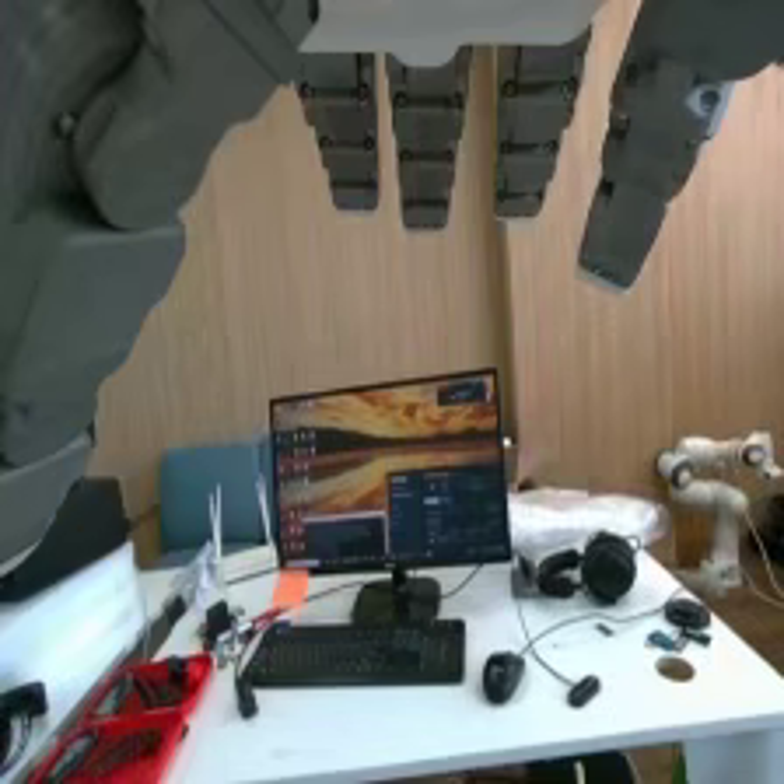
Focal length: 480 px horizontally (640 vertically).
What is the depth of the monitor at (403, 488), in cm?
111.6
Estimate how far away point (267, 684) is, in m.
0.925
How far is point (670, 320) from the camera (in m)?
2.531
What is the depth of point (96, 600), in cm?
115.5
